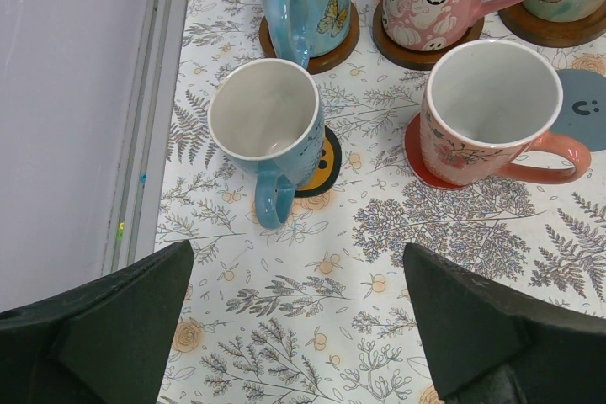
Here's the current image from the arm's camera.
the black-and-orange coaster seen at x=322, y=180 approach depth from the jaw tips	15.8 cm
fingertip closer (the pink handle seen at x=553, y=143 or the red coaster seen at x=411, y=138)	The pink handle
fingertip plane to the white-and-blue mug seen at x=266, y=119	18.7 cm
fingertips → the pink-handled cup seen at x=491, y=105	22.6 cm
